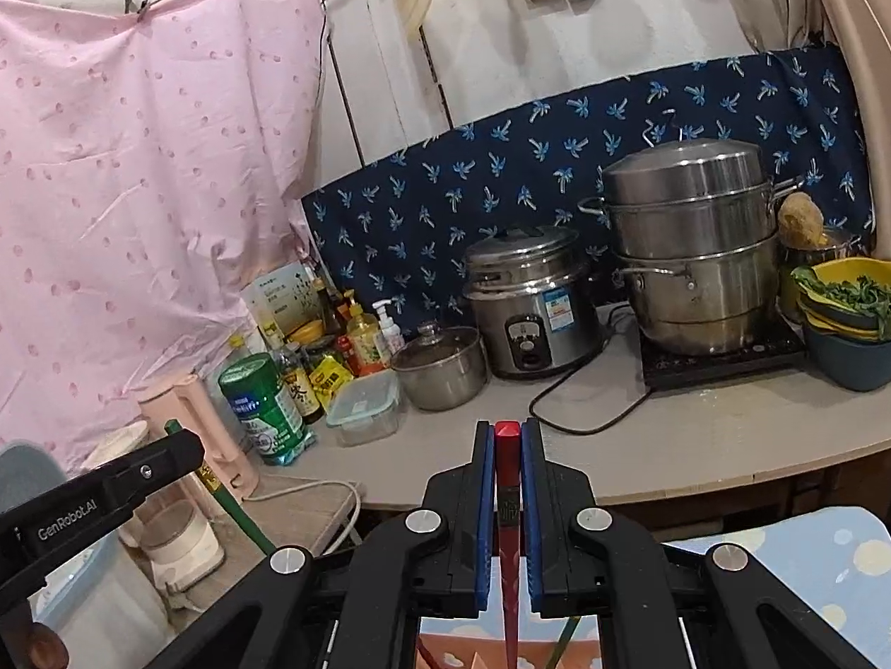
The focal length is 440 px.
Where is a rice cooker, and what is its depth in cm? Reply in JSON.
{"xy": [535, 316], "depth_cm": 78.4}
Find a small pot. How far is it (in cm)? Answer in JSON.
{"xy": [441, 367], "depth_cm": 80.9}
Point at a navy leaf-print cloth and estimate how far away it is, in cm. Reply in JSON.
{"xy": [394, 227], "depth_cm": 110.1}
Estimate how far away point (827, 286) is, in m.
0.57
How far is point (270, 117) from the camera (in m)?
0.93
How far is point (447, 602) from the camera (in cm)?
6.4
